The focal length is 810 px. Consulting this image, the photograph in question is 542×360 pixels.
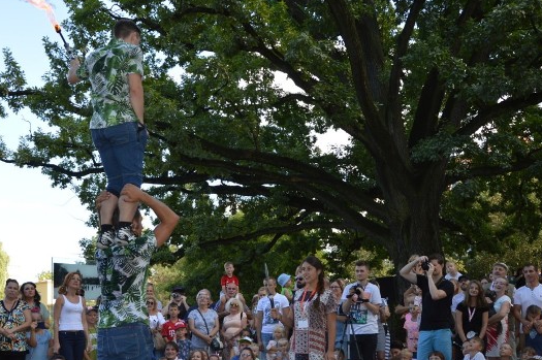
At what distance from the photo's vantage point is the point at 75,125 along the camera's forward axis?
18.2 m

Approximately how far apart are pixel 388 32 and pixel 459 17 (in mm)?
4096

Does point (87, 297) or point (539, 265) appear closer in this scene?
point (87, 297)

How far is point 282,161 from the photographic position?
19479mm

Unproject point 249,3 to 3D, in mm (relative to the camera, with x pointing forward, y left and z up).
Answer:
(17383, 464, 3740)

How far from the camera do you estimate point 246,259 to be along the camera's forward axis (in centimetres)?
2518

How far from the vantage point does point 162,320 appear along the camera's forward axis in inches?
549

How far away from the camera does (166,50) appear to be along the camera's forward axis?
18345 millimetres

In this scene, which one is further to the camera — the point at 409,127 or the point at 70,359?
the point at 409,127

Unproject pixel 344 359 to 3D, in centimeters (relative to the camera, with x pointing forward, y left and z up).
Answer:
(1327, -121, -296)

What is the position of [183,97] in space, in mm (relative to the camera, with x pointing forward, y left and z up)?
(18742, 2026, 1900)

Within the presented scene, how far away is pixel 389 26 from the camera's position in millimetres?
22015

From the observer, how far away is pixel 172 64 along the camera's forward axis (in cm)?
2031

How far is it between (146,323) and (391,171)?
12.7m

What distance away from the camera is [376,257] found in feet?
92.6

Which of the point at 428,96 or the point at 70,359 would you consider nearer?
the point at 70,359

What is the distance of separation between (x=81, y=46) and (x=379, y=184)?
7.83 m

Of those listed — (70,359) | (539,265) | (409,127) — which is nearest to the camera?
(70,359)

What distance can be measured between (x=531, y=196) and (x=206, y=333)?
1558 centimetres

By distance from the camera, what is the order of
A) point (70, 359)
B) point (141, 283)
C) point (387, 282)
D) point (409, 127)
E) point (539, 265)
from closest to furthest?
point (141, 283), point (70, 359), point (387, 282), point (409, 127), point (539, 265)

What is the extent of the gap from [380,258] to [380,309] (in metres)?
15.3

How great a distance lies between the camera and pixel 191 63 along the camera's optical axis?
17.9 m

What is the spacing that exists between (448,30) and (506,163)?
3089 millimetres
